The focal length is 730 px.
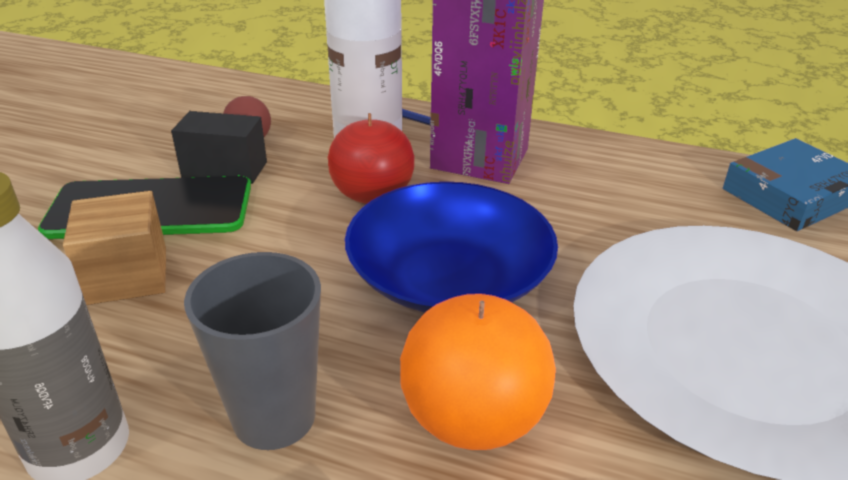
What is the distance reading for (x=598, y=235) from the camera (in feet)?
1.81

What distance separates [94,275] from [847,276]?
0.50 meters

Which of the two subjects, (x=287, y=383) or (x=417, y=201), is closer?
(x=287, y=383)

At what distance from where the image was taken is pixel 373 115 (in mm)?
597

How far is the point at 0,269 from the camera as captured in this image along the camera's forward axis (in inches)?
11.90

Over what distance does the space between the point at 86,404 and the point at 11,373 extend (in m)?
0.04

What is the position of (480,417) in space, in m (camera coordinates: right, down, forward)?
(0.027, 0.085, 0.350)

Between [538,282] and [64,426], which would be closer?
[64,426]

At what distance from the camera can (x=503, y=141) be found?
1.932 ft

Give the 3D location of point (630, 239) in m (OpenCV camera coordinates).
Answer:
(0.148, 0.000, 0.522)

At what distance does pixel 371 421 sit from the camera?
407 millimetres

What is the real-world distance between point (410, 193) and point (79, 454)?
0.28 meters

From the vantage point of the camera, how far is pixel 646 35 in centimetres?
276.1

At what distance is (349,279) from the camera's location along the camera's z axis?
50.7cm

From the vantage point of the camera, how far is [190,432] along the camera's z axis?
399mm

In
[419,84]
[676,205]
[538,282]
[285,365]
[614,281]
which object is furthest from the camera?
[419,84]

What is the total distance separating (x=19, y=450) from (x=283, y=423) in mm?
129
